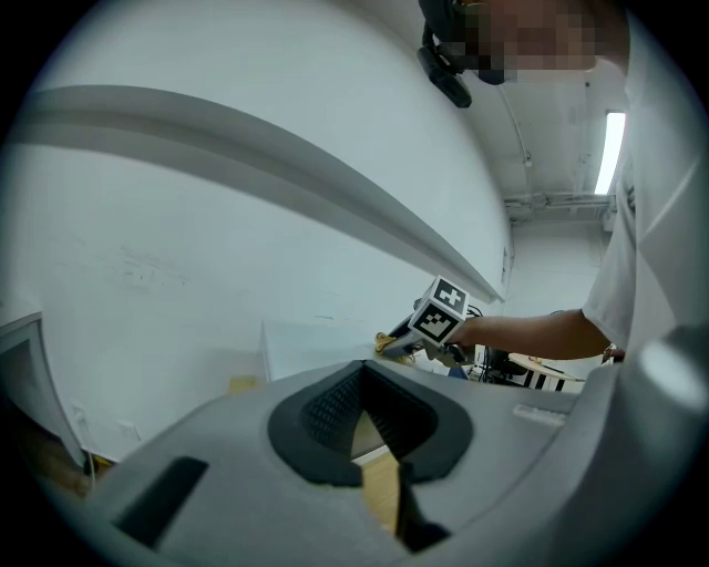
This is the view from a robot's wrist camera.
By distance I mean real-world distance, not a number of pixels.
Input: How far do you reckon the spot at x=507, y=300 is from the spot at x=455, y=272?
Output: 238 cm
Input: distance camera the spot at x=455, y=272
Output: 132 cm
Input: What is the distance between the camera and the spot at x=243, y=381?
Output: 45 cm
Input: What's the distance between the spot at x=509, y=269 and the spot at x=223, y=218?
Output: 390 cm
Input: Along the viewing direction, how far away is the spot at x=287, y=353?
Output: 29 cm
